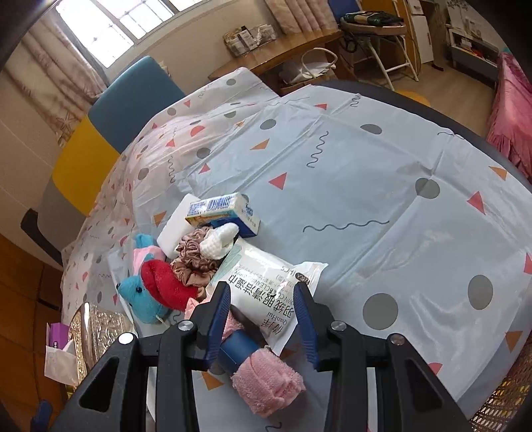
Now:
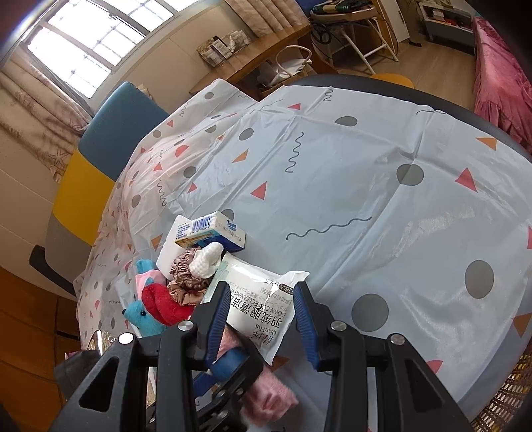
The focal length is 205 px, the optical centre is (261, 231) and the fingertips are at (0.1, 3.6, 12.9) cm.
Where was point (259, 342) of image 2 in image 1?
[268, 332]
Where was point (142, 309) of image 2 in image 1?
[138, 286]
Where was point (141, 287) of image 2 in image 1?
[139, 262]
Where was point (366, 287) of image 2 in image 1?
[379, 286]
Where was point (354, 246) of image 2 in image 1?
[371, 246]
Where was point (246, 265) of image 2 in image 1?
[260, 251]
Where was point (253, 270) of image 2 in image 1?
[268, 257]
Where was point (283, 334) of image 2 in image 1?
[294, 325]
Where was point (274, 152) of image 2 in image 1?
[297, 146]
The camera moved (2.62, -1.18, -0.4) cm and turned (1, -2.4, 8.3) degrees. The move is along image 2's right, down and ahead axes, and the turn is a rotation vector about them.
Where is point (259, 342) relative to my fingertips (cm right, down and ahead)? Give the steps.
Same point in image 1: (268, 332)
Lens distortion: large, but it mostly cancels out here
Corrected for the turn = (268, 332) rotated by (-1, 2.4, -8.3) degrees = (292, 334)
Disparity in x = 292 - 259 = 33 px
Pixels from centre = 292 - 261 = 31 px
Depth = (focal length * move right - pixels from centre * move ahead) / disparity = (205 * 2.62 - 31 * (-0.4)) / 33 = (537.1 - (-12.4)) / 33 = 549.5 / 33 = 16.7 cm
Right of the camera ~ -0.2 cm
Down from the camera ~ 10.1 cm
From the fingertips = (right, down, depth) - fingertips = (-0.2, 10.1, 16.7) - (0.1, 3.6, 12.9) = (-0.3, 6.5, 3.8) cm
Would closing now pinch that exact spot? no
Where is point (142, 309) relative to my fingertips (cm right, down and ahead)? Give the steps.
Same point in image 1: (138, 286)
Lens distortion: too large to triangulate
Depth by eye ~ 23.2 cm
Right of the camera ~ -16.4 cm
Down from the camera ~ 10.7 cm
From the fingertips = (right, down, depth) - fingertips = (-16.4, 10.7, 23.2) - (0.1, 3.6, 12.9) = (-16.5, 7.1, 10.3) cm
Would closing now pinch that exact spot? no
